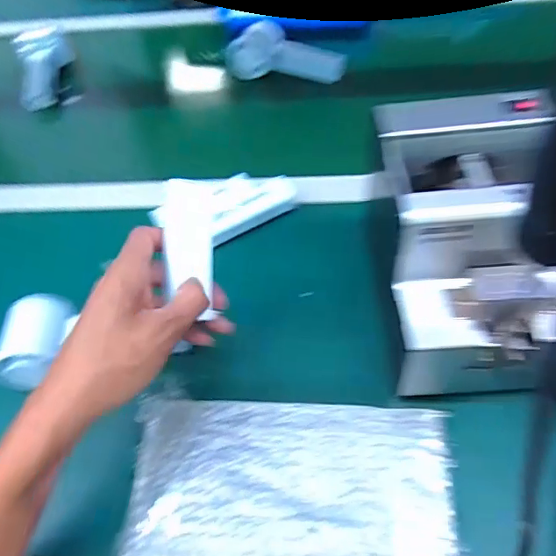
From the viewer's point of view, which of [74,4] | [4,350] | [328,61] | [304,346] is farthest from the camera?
[74,4]

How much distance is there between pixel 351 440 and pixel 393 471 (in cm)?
3.6

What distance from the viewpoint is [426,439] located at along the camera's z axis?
363mm

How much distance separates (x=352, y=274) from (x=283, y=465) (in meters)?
0.205

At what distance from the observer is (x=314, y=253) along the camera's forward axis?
501 mm

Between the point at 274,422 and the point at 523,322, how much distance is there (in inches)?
7.66

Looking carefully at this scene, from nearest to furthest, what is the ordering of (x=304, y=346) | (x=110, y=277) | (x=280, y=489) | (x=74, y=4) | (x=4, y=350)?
1. (x=110, y=277)
2. (x=280, y=489)
3. (x=4, y=350)
4. (x=304, y=346)
5. (x=74, y=4)

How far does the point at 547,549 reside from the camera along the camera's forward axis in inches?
12.42

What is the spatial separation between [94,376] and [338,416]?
0.189 metres

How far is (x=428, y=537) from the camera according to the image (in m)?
0.321

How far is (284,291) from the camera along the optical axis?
48.3cm

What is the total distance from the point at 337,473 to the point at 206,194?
0.301 meters

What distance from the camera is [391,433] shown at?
0.369m

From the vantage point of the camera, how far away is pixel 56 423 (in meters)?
0.283

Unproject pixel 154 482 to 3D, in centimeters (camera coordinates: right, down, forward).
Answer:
(-9.0, 14.9, 35.8)

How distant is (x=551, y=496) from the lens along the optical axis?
0.330 meters

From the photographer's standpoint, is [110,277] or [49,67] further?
[49,67]

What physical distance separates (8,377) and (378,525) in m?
0.301

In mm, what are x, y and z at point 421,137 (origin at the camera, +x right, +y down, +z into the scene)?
(101, -99, 346)

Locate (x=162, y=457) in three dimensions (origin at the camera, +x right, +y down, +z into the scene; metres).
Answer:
(-0.087, 0.135, 0.369)

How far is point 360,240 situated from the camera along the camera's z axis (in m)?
0.500
